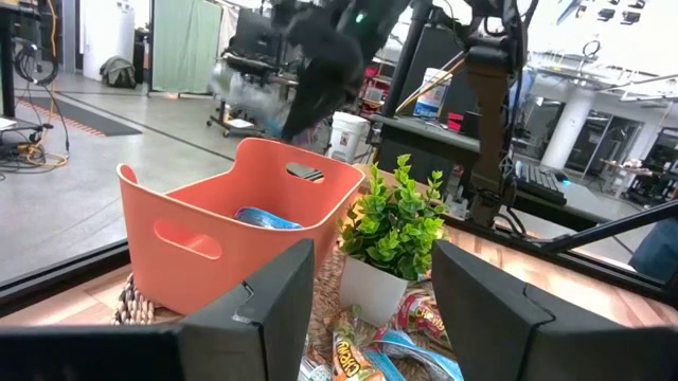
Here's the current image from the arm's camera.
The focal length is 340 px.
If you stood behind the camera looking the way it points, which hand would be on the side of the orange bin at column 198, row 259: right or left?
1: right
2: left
2
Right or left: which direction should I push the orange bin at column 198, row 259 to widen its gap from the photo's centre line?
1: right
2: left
2
